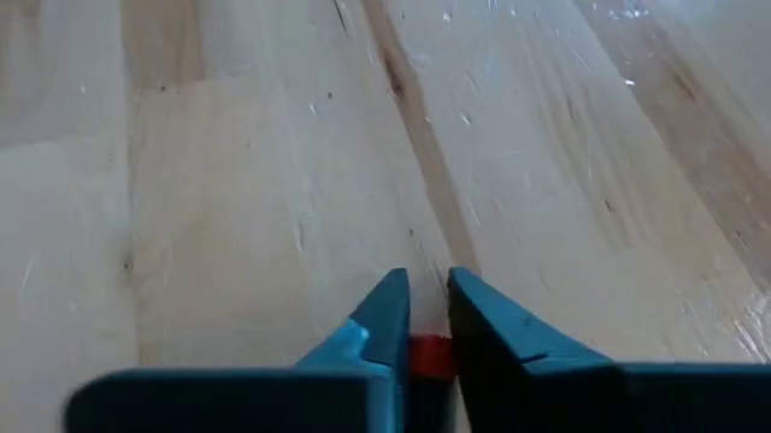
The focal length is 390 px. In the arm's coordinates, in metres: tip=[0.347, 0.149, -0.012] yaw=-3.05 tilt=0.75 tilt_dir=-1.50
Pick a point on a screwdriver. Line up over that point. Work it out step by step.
Screwdriver: at (430, 356)
Where the gripper would land: (429, 286)
Gap right in the image ≈ -0.002 m
Gap up in the image ≈ -0.020 m
Image right, in the arm's axes = (cos(yaw), sin(yaw)) = (cos(-3.05), sin(-3.05)) = (-0.996, -0.091)
Image up, in the arm's axes = (-sin(yaw), cos(yaw)) = (0.091, -0.996)
Move = gap right × image right + gap up × image up = -0.002 × (-0.996, -0.091) + (-0.020) × (0.091, -0.996) = (0.000, 0.020) m
Target = tip + move = (0.347, 0.149) + (0.000, 0.020) = (0.347, 0.169) m
Distance to move = √(0.000² + 0.020²) = 0.02000 m
Lined up before the move (within 0.02 m)? 0.02000 ≥ 0.02, so no
